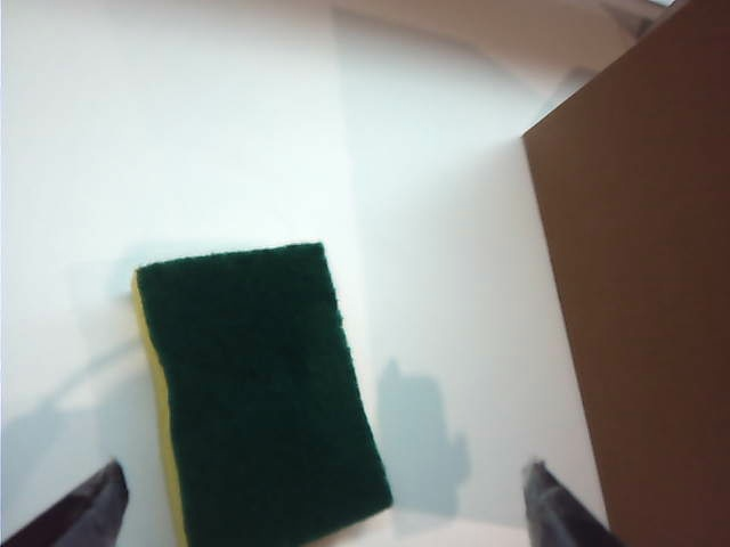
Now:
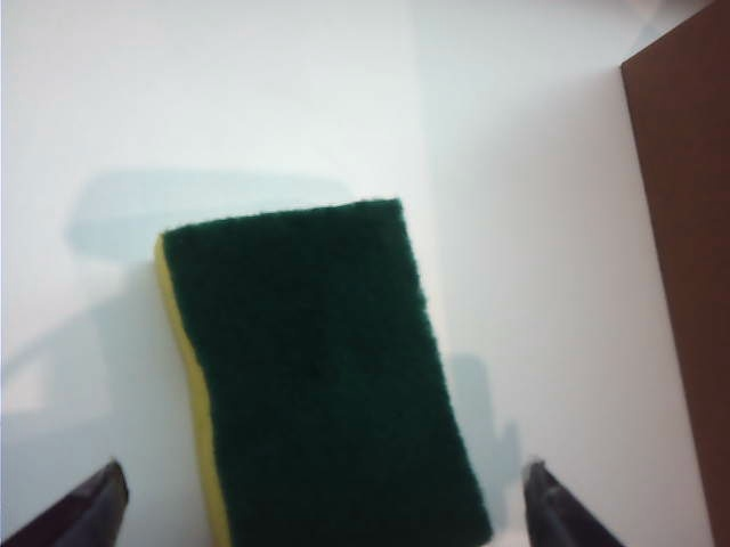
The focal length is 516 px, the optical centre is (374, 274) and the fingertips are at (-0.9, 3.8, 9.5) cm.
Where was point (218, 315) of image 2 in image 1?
[177, 329]
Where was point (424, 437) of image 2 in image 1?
[338, 424]
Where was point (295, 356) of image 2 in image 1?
[238, 361]
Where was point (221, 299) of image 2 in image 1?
[180, 317]
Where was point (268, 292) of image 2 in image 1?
[217, 312]
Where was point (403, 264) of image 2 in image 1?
[324, 292]
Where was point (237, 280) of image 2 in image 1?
[193, 304]
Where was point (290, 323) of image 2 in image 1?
[234, 336]
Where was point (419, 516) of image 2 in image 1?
[332, 486]
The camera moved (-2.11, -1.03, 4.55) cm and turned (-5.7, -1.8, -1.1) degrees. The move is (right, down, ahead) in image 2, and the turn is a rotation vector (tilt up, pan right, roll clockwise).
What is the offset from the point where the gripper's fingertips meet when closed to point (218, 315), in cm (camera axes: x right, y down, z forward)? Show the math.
Match in image 1: (177, 329)
Lens distortion: small
Without the rotation = (177, 329) rotated by (5.7, 1.8, 1.1) degrees = (196, 274)
Parallax in y = 274 − 315 = -41 px
Pixels from centre = 274 − 274 = 0 px
Depth = (focal length × move down − pixels from centre × move ahead) / parallax = (516 × (-1.03) − 0 × 4.55) / (-41) = (-531.48 − 0) / (-41) = -531.48 / (-41) = 13.0 cm
Right of the camera = (x − centre x) × depth / focal length = (218 − 374) × 13.0 / 516 = -3.9 cm
Down from the camera = (y − centre y) × depth / focal length = (315 − 274) × 13.0 / 516 = 1.0 cm
Offset = (right, down, depth) − fingertips = (-3.9, 1.0, 13.0) − (-0.9, 3.8, 9.5) = (-3.0, -2.8, 3.5) cm
Between the fingers? no
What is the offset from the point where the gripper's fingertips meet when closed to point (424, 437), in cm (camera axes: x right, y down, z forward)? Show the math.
Match in image 1: (338, 424)
Lens distortion: small
Without the rotation = (338, 424) rotated by (5.7, 1.8, 1.1) degrees = (353, 369)
Parallax in x = 353 − 424 = -71 px
Pixels from centre = 353 − 374 = -21 px
Depth = (focal length × move right − pixels from centre × move ahead) / parallax = (516 × (-2.11) − (-21) × 4.55) / (-71) = (-1088.76 − (-95.55)) / (-71) = -993.21 / (-71) = 14.0 cm
Right of the camera = (x − centre x) × depth / focal length = (424 − 374) × 14.0 / 516 = 1.4 cm
Down from the camera = (y − centre y) × depth / focal length = (437 − 274) × 14.0 / 516 = 4.4 cm
Offset = (right, down, depth) − fingertips = (1.4, 4.4, 14.0) − (-0.9, 3.8, 9.5) = (2.3, 0.6, 4.5) cm
Between the fingers? no
